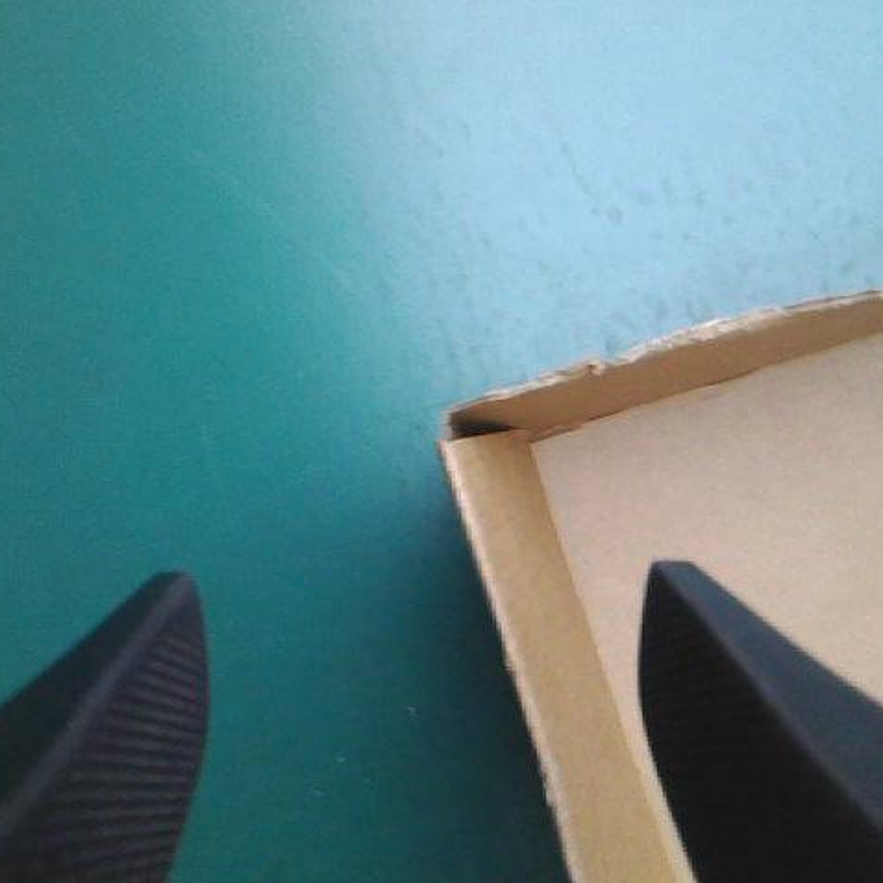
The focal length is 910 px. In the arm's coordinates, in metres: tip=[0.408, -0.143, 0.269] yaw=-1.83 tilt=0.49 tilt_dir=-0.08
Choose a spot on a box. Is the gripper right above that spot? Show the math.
Box: pixel (754, 493)
Going straight down, the gripper lands at: (475, 552)
Error right in the picture ≈ 0.087 m
Error up in the picture ≈ 0.017 m
Picture right, in the arm's axes = (cos(yaw), sin(yaw)) = (cos(-1.83), sin(-1.83)) = (-0.256, -0.967)
Picture up, in the arm's axes = (-sin(yaw), cos(yaw)) = (0.967, -0.256)
Move = error right × picture right + error up × picture up = 0.087 × (-0.256, -0.967) + 0.017 × (0.967, -0.256) = (-0.006, -0.088) m
New position = tip + move = (0.408, -0.143) + (-0.006, -0.088) = (0.402, -0.231) m
Distance to move = √((-0.006)² + (-0.088)²) = 0.088 m
Lined up (within 0.02 m)? 0.088 ≥ 0.02, so no
